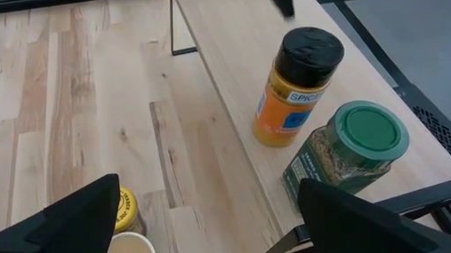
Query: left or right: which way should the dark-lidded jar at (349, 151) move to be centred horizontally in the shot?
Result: Left
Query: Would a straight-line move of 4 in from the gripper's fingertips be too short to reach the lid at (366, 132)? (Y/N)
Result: Y
